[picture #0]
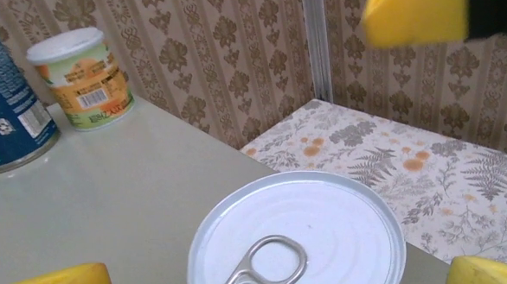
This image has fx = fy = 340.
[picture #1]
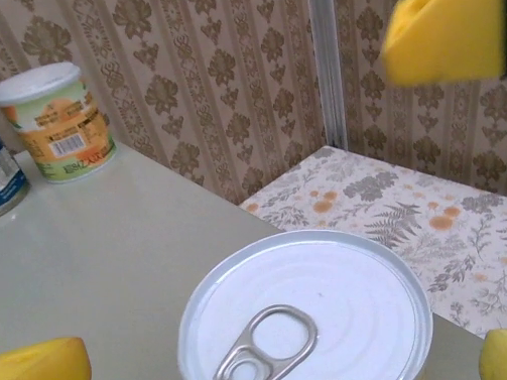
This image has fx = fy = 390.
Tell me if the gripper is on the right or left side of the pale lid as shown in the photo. Left
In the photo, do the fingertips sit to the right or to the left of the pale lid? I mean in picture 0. Left
